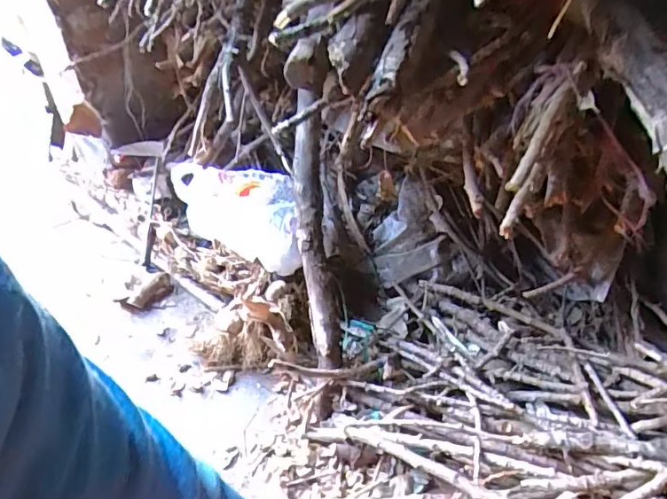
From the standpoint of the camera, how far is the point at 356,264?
1081mm

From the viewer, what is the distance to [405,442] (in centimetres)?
72.1

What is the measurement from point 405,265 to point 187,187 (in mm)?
480

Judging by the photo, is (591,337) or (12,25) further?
(12,25)

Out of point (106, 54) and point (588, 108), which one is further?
point (106, 54)

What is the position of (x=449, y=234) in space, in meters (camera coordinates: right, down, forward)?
(0.238, -0.030, 1.054)

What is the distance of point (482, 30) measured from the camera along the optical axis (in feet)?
2.280

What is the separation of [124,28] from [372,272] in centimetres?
69.6

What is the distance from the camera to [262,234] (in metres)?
0.918

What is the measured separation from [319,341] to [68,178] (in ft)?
2.759

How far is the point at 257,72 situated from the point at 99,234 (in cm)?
50.1

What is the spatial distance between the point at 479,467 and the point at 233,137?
2.756 feet

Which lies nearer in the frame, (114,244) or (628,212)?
(628,212)

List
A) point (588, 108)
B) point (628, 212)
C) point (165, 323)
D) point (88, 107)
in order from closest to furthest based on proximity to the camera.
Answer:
point (588, 108)
point (628, 212)
point (165, 323)
point (88, 107)

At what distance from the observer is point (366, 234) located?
1077 millimetres

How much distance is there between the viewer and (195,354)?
911 mm

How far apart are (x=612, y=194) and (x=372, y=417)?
49.8cm

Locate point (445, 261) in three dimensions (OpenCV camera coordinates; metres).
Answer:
(0.234, 0.027, 1.065)

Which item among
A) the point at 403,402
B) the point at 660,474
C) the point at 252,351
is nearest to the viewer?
the point at 660,474

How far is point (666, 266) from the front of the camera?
0.874 m

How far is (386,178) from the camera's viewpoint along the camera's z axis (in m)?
0.768

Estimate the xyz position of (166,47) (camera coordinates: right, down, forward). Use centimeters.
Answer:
(-33.2, -40.3, 109.2)

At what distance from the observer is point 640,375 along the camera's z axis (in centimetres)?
70.9
